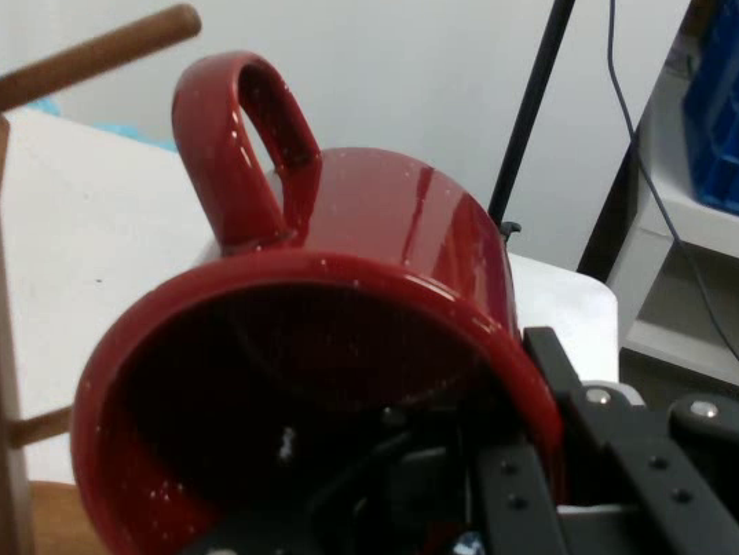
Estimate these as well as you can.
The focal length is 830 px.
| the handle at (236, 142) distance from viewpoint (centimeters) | 14.2 |
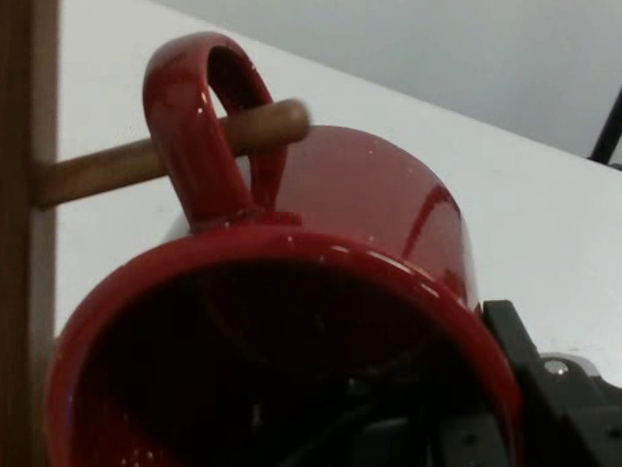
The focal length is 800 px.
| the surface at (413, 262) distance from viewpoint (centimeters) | 13.9 |
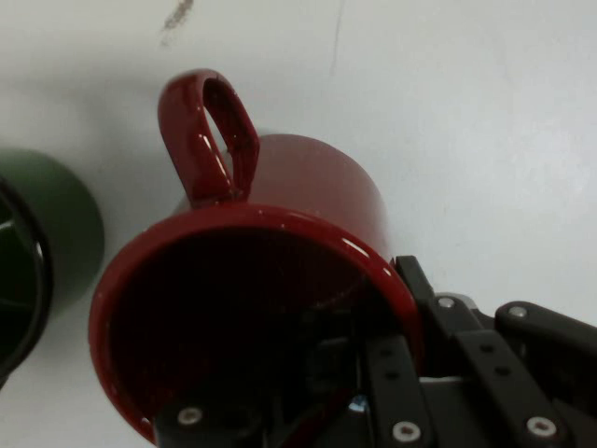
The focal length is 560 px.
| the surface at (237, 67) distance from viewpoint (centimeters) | 25.4 |
